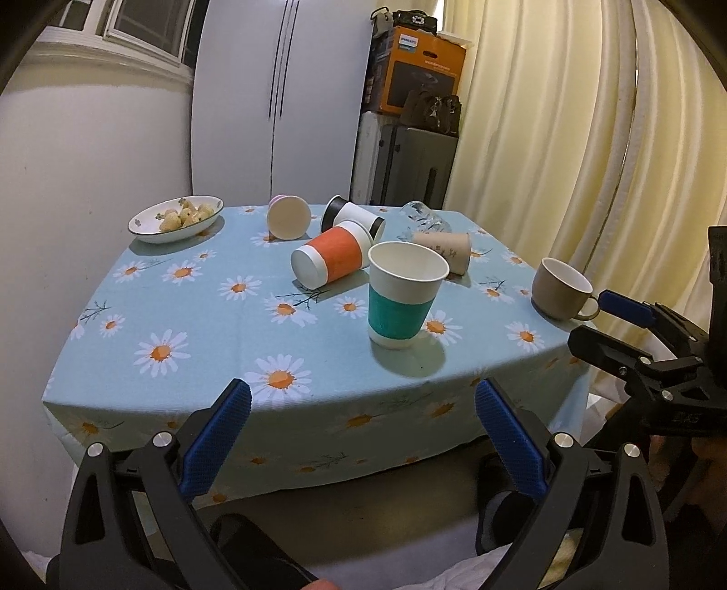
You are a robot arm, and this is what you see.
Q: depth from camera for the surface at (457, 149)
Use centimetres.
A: Approximately 119 centimeters
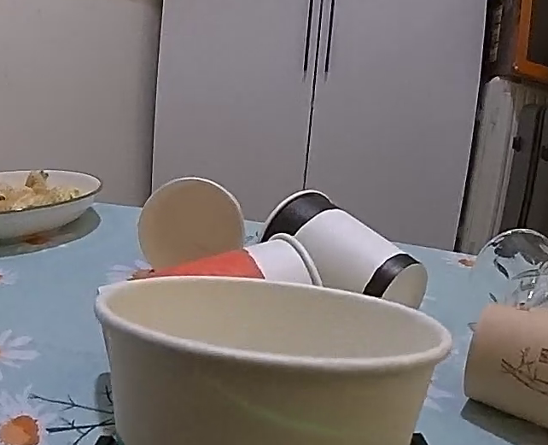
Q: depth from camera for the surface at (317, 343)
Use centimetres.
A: Approximately 14 centimeters
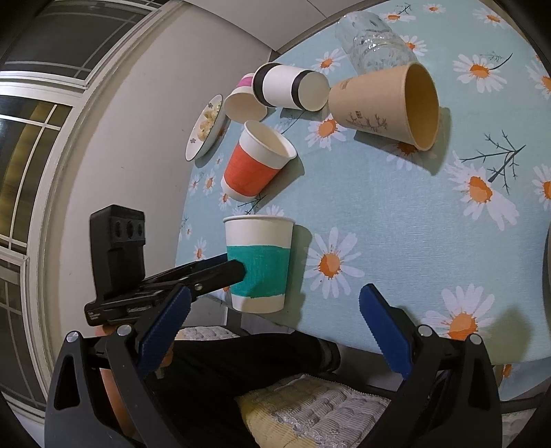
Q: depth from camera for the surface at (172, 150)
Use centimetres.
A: Approximately 78 centimeters
